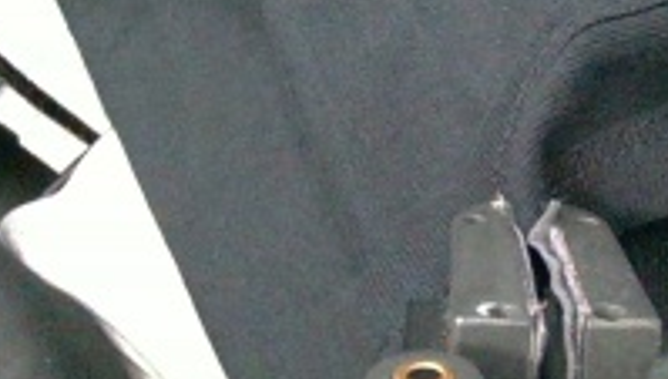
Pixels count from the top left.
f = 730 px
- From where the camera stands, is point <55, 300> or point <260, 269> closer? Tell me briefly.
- Point <260, 269>, I think.
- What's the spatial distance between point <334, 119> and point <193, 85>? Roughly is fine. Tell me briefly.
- Around 7 centimeters, point to point.
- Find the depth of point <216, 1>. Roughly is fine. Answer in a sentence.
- I'd estimate 20 centimeters.
